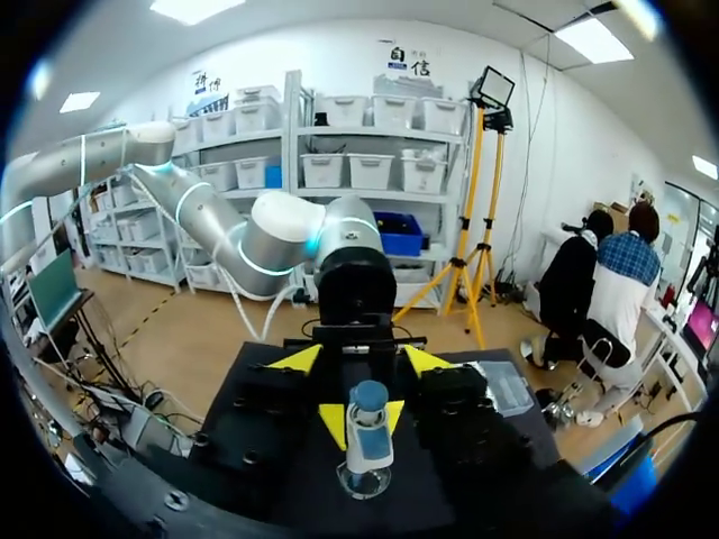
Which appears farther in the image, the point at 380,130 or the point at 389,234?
the point at 389,234

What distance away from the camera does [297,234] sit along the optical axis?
1.013ft

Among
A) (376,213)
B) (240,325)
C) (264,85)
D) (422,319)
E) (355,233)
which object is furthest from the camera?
(376,213)

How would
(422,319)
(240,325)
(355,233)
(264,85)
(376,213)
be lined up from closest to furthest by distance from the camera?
1. (355,233)
2. (264,85)
3. (240,325)
4. (422,319)
5. (376,213)

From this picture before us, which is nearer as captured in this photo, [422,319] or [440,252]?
[440,252]

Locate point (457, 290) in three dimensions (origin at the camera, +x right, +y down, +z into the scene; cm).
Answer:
(87.6, 25.4, 210.0)

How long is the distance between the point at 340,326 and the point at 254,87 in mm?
1832

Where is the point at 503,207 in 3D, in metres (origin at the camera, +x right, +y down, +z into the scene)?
(1.338, -0.538, 1.953)

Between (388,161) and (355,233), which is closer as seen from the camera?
(355,233)

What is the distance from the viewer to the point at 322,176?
1.483 metres

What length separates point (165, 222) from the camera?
1736 mm

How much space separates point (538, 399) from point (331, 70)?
2.909 metres

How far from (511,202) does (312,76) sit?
2.164m

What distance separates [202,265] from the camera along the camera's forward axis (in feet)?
5.842

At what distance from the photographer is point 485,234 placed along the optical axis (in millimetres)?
1627

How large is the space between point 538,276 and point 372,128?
7.408ft

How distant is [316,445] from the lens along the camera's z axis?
1.020 feet

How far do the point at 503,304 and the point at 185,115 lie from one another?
387.4cm

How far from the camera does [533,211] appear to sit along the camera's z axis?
195.3 centimetres

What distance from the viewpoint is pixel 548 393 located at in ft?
3.331

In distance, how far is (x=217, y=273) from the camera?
1782 millimetres

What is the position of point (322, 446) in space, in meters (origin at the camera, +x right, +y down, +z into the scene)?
(-0.070, 0.311, 0.310)

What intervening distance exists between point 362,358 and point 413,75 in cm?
217.9
